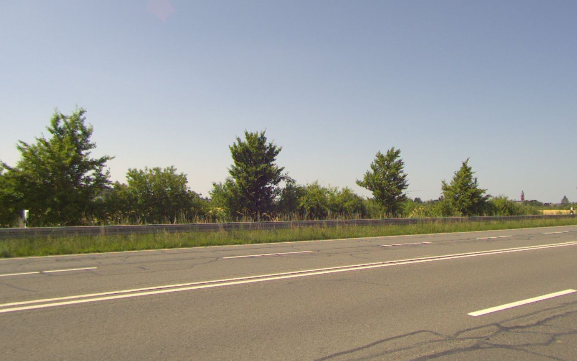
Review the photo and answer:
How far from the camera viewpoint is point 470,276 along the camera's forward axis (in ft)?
25.3

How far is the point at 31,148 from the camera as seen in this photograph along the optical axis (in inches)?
665

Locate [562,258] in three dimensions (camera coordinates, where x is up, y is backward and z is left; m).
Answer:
(-1.86, -10.12, -6.80)

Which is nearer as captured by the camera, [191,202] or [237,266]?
[237,266]

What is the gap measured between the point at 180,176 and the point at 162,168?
1.11 metres

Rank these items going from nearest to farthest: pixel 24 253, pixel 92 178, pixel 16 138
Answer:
pixel 24 253
pixel 16 138
pixel 92 178

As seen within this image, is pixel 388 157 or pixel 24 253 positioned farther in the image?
pixel 388 157

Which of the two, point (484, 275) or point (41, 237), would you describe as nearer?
point (484, 275)

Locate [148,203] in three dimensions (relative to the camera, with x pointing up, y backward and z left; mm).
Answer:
(-1056, -19512, 6630)

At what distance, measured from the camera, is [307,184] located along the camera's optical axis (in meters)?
24.5

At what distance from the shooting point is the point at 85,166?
18.5m

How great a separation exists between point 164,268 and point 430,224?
1753 centimetres

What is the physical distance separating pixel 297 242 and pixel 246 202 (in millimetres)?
7949

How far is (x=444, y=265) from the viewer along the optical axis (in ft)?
28.8

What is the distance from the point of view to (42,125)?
17.4 meters

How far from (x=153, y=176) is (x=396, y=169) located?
16.4m

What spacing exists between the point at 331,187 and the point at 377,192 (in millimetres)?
3832

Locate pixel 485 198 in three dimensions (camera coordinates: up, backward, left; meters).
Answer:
(-1.46, -34.82, -16.72)

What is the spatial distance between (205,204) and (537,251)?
15.2m

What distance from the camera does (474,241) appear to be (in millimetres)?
14441

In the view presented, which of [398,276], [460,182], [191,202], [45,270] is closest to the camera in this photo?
[398,276]

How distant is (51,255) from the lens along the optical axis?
37.0 ft

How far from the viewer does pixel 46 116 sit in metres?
17.0
